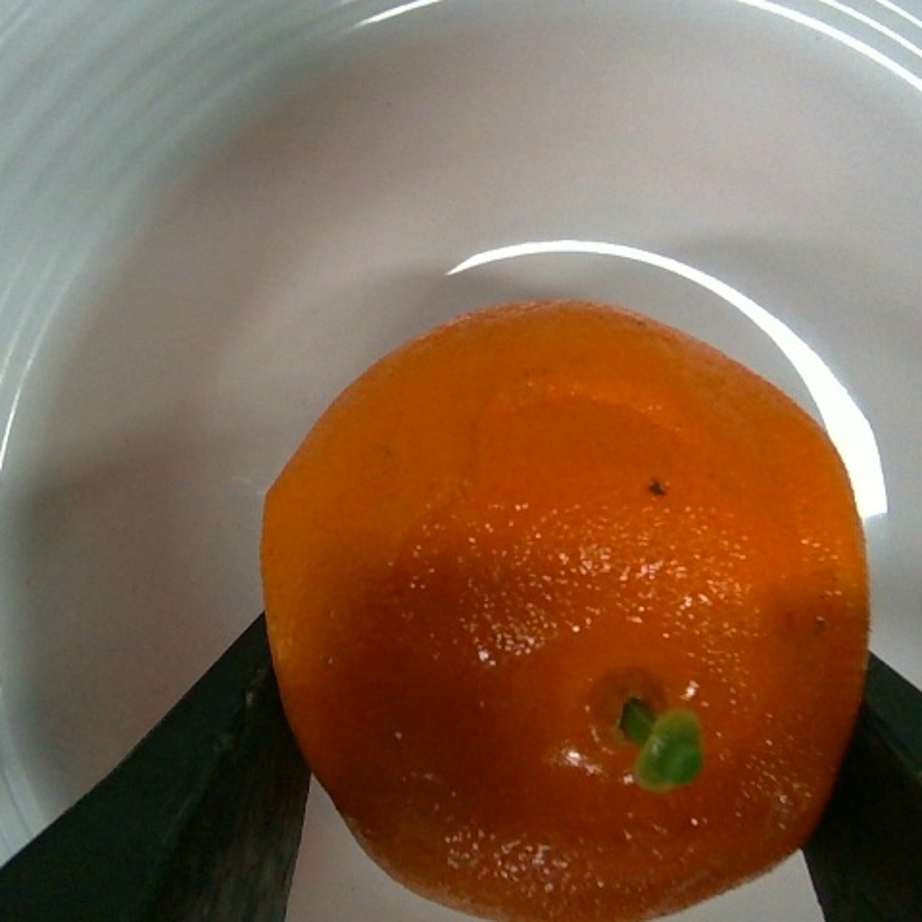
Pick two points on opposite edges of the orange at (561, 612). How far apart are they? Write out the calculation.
True size ≈ 5.8 cm
Edge pixels: (266, 612), (869, 612)
Apparent size = 869 − 266 = 603 px
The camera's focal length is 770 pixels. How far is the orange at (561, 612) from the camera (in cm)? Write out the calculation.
Depth = focal length × true size / apparent size = 770 × 5.8 / 603 = 7.4 cm
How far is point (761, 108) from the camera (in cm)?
11.1
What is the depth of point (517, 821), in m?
0.07
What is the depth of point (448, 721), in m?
0.07
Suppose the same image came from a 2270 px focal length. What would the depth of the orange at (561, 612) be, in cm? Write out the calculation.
Depth = focal length × true size / apparent size = 2270 × 5.8 / 603 = 21.8 cm
